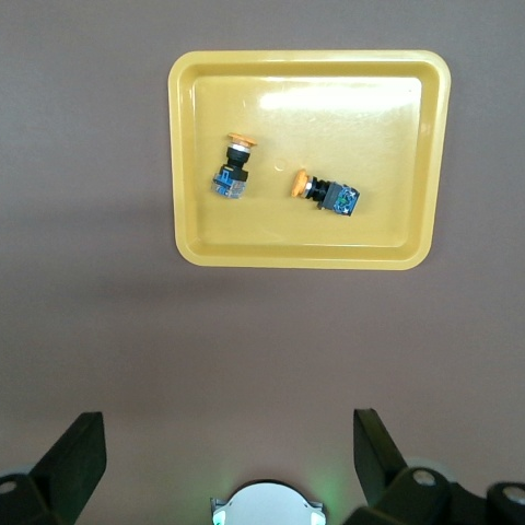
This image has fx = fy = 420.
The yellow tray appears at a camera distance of 57 cm.
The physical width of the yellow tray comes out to 33 cm.
